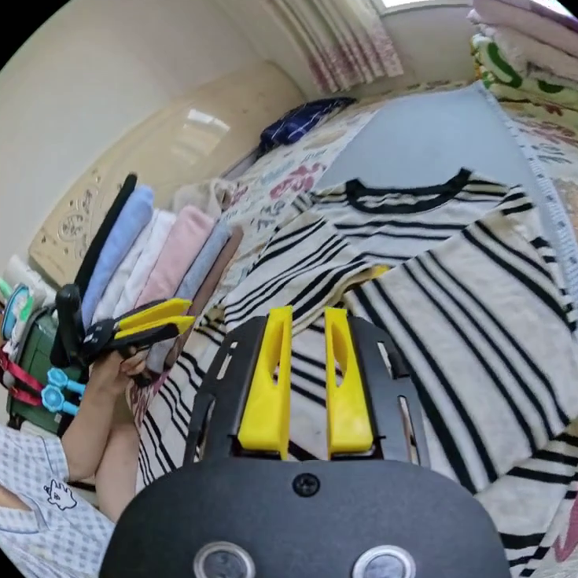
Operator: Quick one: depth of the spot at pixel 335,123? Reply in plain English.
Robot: 114.7 centimeters, roughly.
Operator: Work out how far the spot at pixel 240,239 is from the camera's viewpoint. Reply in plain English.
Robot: The depth is 71.5 centimeters.
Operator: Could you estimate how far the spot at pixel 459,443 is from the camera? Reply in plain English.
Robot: That's 13.6 centimeters.
